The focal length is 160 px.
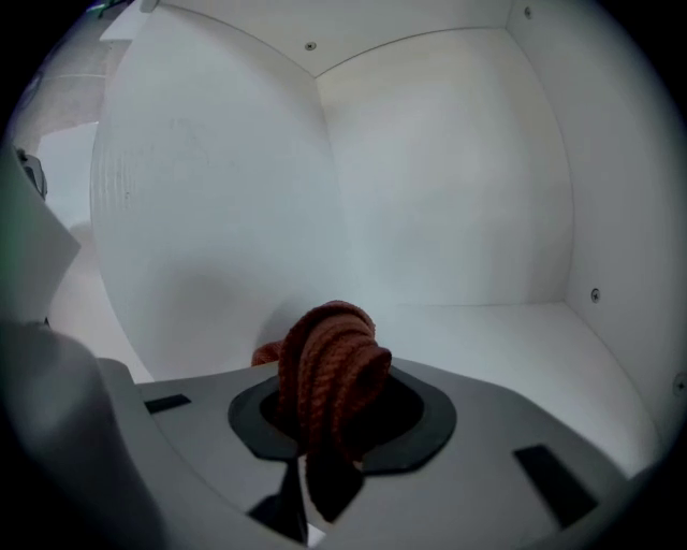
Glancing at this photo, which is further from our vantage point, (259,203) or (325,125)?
(325,125)

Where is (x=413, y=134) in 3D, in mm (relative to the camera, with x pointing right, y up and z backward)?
(81, 164, -148)

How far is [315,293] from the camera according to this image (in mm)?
171

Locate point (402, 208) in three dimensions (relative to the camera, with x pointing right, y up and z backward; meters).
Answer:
(0.071, 0.080, -0.187)

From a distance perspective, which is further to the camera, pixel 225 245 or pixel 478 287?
pixel 478 287

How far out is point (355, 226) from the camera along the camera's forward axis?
223 mm

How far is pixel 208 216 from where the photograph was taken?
3.44 inches

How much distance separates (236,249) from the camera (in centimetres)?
10.4

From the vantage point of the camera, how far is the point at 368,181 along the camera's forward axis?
0.195 meters

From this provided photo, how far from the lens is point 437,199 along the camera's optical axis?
16.3 centimetres

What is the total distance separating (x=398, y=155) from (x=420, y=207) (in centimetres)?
7.0

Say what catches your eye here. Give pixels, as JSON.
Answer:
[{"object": "rust-brown knitted cloth", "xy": [331, 368]}, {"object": "shelf board", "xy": [515, 345]}]

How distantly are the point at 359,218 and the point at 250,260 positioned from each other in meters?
0.153

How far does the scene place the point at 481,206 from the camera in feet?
0.464

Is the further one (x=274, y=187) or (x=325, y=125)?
(x=325, y=125)

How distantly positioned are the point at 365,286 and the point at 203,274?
202 millimetres

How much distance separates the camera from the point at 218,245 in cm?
9.3

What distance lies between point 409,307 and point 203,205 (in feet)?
0.817
